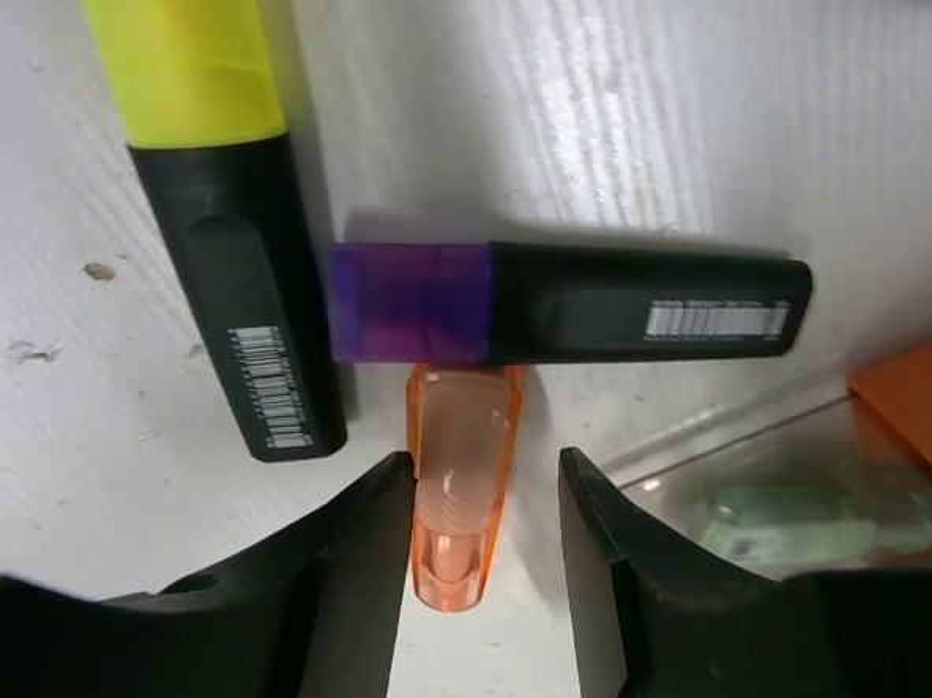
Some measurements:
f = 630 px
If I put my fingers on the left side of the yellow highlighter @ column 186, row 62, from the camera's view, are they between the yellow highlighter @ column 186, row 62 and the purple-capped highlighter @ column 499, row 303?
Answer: no
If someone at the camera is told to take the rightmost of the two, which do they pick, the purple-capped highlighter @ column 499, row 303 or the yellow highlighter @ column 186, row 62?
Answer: the purple-capped highlighter
